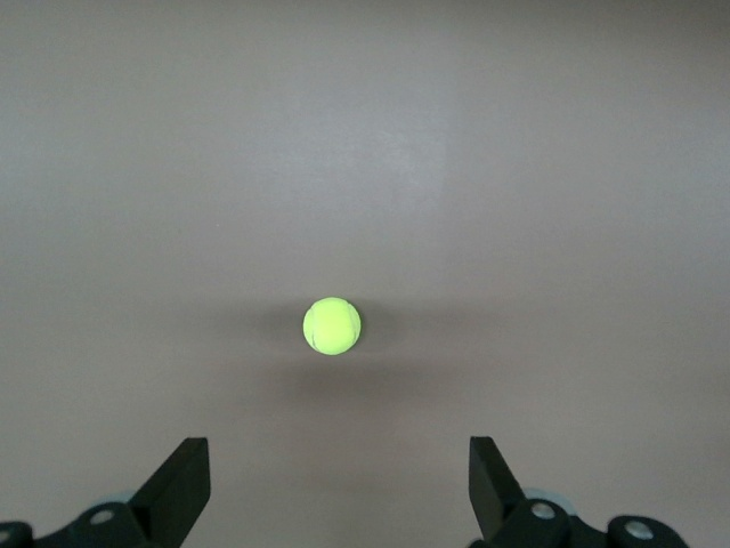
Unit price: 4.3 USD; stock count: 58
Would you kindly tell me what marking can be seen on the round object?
Thin, pale curved seam lines

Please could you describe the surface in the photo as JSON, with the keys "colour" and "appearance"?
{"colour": "grey", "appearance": "plain and smooth"}

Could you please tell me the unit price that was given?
The unit price given is 4.3 USD.

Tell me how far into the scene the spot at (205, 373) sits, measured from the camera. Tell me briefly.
Looking through the camera, the spot at (205, 373) is about 52.9 cm away.

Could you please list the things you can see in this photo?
A tennis ball and two black gripper fingers

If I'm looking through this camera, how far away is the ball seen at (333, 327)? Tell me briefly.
Seen from the camera, the ball seen at (333, 327) lies at a depth of 47.5 cm.

